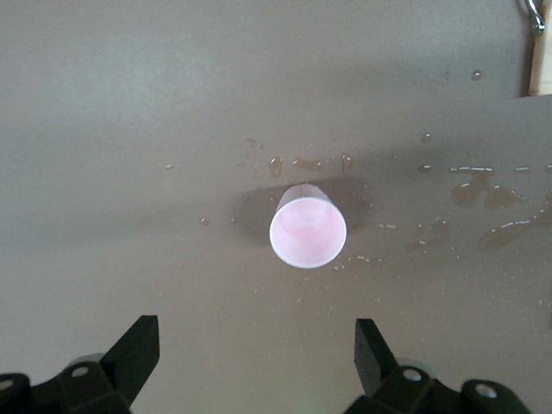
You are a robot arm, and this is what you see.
**What's the horizontal offset of the pink cup from the tool tip in this view?
A. left by 1.8 in B. right by 1.8 in**
B

**What's the depth to the pink cup?
A. 16.1 in B. 29.0 in**
A

**Looking at the wrist feed, should the fingers be moved up or down to point at the pink cup?
A. up B. down**
A

